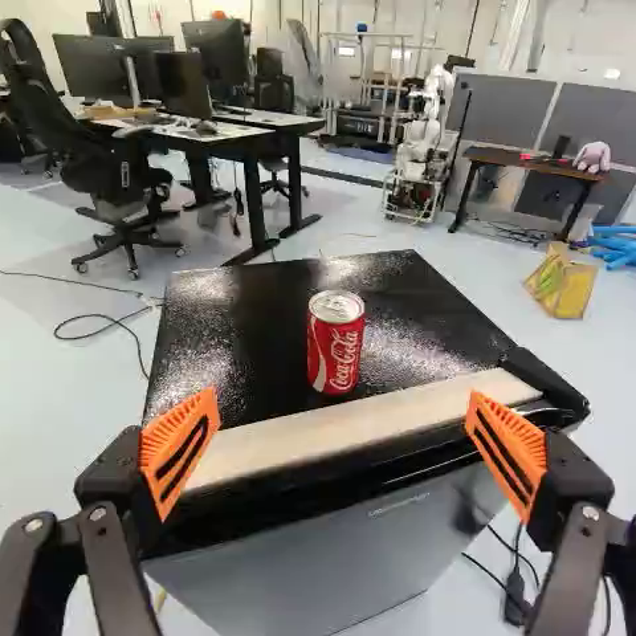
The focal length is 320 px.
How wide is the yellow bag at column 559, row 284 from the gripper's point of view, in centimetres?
Approx. 39.3 centimetres
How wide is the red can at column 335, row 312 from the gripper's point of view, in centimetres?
Approx. 5.4 centimetres
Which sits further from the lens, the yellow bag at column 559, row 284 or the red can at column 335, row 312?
The yellow bag
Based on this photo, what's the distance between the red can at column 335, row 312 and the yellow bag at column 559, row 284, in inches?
Approx. 83.9 inches
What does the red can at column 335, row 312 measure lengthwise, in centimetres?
Approx. 11.3 centimetres
